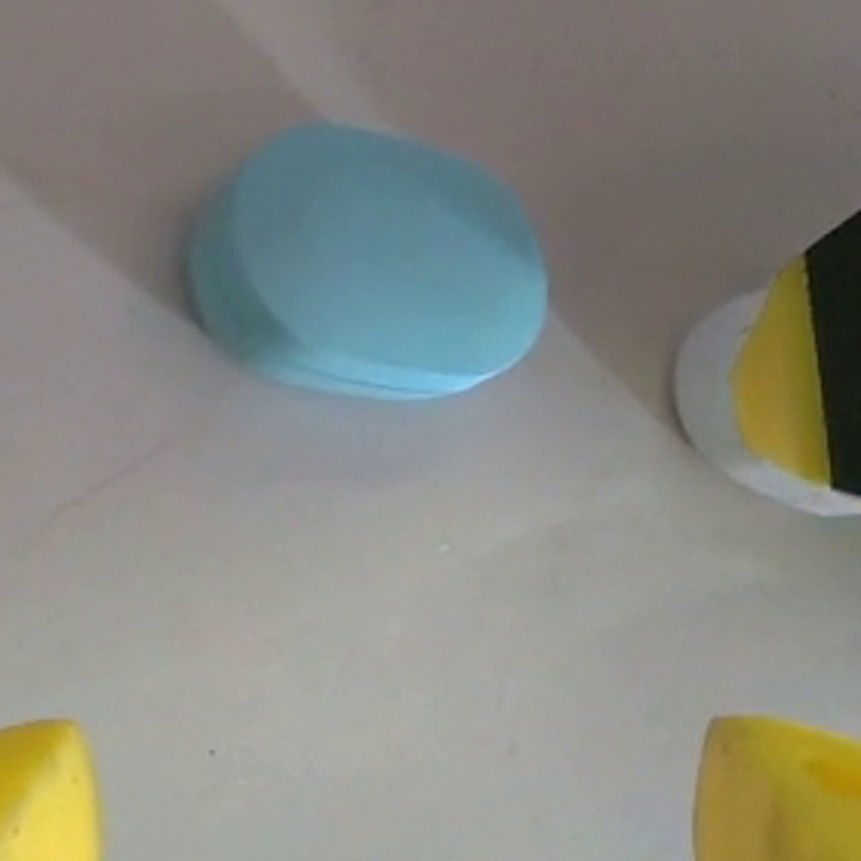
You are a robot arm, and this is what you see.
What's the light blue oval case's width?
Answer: 1.7 in
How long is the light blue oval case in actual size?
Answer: 2.4 in
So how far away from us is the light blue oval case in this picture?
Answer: 7.4 in
